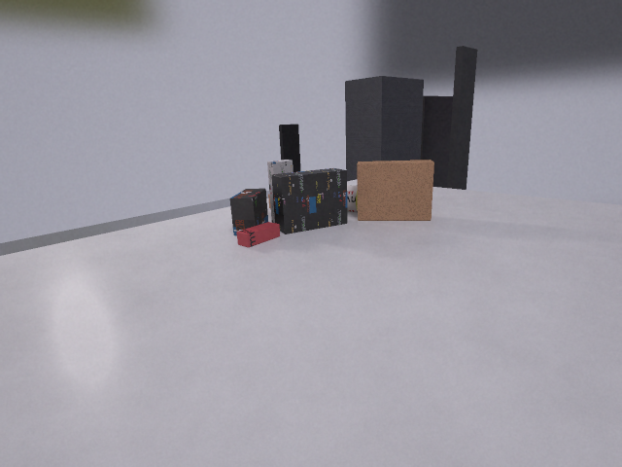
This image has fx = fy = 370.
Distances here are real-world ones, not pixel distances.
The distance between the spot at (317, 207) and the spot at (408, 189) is 13.6 cm.
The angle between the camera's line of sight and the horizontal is 17 degrees.
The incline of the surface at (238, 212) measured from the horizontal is 90 degrees.
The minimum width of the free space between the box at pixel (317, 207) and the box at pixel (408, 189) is 2.1 cm.
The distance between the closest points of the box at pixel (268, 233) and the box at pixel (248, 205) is 1.1 cm.
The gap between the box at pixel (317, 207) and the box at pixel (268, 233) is 1.0 cm.
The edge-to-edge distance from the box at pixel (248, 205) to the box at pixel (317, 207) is 1.9 cm.
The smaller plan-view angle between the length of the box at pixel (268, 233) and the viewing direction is 41 degrees.
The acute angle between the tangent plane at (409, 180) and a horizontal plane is 90 degrees.
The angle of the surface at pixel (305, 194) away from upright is 0 degrees.
